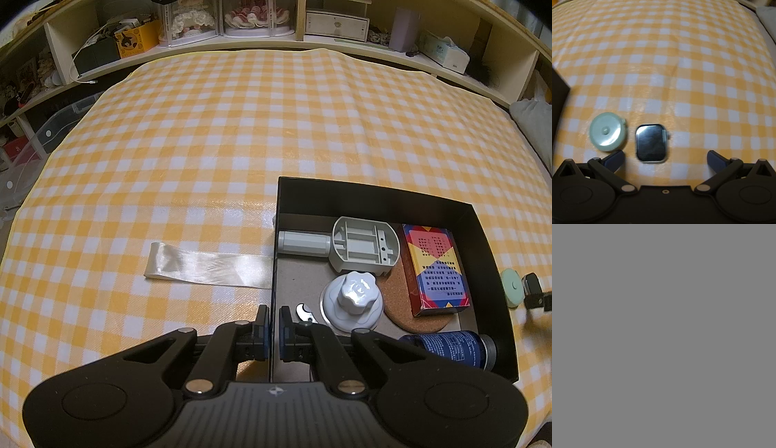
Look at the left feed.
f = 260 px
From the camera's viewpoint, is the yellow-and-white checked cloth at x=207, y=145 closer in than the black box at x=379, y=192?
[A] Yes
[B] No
[B] No

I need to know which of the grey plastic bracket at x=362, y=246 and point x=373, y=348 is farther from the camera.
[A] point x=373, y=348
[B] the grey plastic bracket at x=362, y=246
[B] the grey plastic bracket at x=362, y=246

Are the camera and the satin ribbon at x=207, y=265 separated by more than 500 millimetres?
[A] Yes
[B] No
[B] No

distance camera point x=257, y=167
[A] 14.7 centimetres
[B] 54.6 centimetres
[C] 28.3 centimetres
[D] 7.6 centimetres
[C] 28.3 centimetres

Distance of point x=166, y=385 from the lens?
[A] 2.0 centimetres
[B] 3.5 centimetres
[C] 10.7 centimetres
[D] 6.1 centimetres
[D] 6.1 centimetres

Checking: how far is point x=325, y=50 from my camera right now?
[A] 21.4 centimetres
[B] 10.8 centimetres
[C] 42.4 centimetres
[C] 42.4 centimetres

